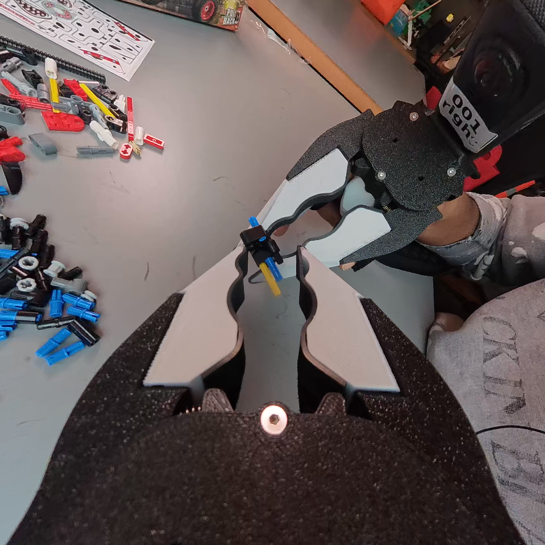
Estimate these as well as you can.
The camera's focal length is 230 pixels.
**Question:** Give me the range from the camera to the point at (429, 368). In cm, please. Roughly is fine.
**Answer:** 7 centimetres.

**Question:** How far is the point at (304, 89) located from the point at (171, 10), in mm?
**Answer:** 239 millimetres.

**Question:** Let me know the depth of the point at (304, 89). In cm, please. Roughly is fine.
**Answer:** 44 centimetres.

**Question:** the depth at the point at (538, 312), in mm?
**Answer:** 226 millimetres.

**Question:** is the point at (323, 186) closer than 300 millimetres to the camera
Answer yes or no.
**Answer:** Yes.

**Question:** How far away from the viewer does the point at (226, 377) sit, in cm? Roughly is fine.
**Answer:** 7 centimetres.

